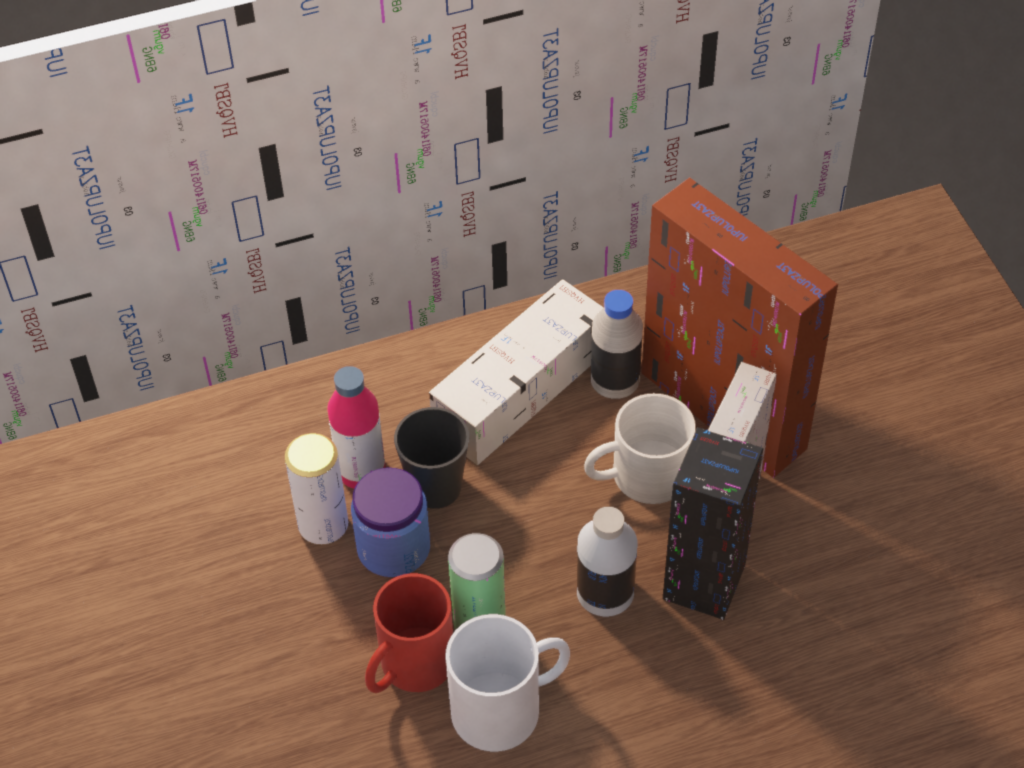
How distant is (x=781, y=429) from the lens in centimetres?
196.7

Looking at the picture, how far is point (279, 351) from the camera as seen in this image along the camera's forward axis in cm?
247.6

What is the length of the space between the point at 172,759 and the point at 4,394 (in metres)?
0.69

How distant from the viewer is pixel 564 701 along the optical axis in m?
1.88

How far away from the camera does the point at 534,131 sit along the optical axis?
91.20 inches

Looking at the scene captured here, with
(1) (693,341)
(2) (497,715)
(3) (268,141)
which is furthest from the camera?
(3) (268,141)

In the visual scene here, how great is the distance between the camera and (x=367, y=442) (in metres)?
1.98

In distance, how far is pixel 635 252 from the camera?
256.6 cm

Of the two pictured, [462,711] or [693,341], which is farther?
[693,341]

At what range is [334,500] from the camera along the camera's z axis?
1.94 m

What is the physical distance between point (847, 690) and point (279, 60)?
0.91 metres

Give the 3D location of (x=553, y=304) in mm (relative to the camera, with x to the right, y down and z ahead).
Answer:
(46, -88, 2097)

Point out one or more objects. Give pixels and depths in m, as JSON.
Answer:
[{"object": "box", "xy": [711, 522], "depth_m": 1.807}, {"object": "jar", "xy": [390, 522], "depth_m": 1.894}]

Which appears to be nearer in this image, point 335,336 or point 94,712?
point 94,712

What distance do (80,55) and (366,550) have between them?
60.0 centimetres

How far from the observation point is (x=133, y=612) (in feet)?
6.41

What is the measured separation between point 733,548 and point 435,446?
36.8 cm

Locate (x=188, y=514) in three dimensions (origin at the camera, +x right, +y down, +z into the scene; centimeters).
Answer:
(-34.4, 13.9, 202.4)
